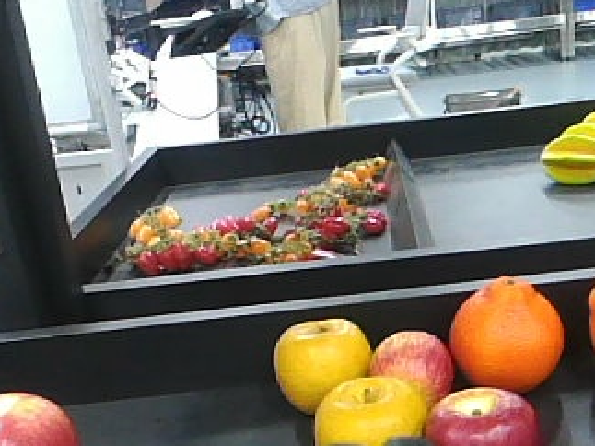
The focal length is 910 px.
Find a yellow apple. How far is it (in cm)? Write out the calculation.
Location: (319, 354)
Edges: (279, 385), (358, 327)
Size in the image = sqrt((358 - 279)^2 + (385 - 327)^2) = 98 px
True size: about 8.1 cm
Depth = focal length * true size / size in the image = 910 * 8.1 / 98 = 75.2 cm
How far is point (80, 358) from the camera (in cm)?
82.2
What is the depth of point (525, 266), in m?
0.911
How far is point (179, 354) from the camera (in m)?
0.827
